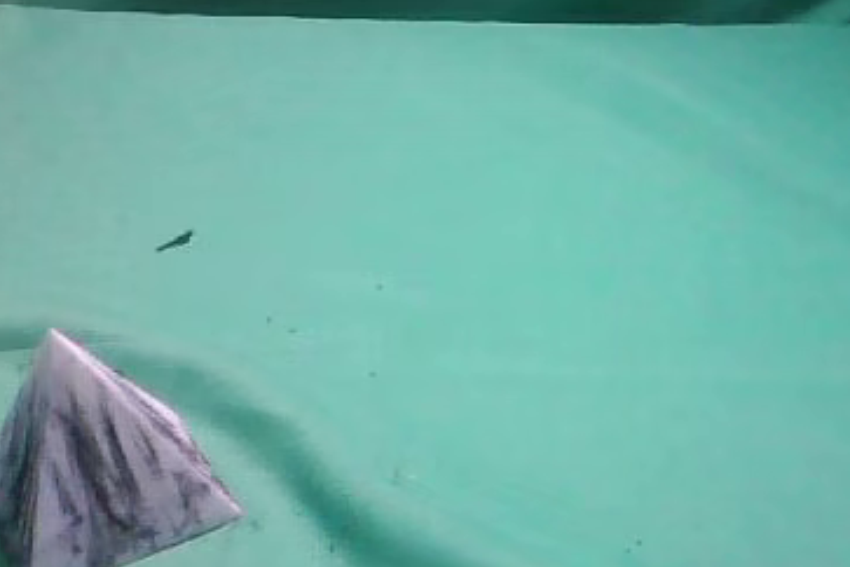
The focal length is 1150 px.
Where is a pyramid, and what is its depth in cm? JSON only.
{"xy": [90, 476], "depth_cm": 31.8}
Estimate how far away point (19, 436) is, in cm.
32.2
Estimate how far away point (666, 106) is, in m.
0.57
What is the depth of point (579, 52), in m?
0.62
